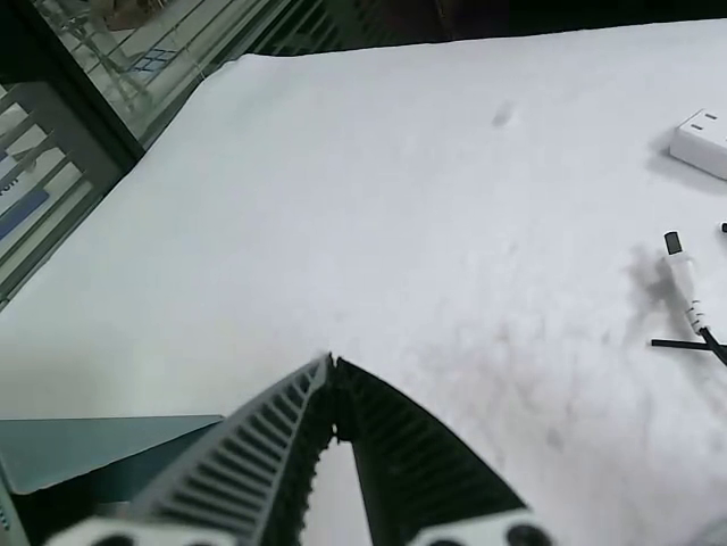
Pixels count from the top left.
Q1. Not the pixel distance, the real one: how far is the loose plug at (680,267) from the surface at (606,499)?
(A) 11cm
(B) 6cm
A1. (A) 11cm

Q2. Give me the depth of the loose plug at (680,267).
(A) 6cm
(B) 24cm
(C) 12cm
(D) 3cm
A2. (B) 24cm

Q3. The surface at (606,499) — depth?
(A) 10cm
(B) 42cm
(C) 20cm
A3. (C) 20cm

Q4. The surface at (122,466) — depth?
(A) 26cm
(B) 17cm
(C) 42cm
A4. (A) 26cm

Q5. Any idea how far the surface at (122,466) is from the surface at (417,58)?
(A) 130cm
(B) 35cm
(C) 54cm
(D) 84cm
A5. (B) 35cm

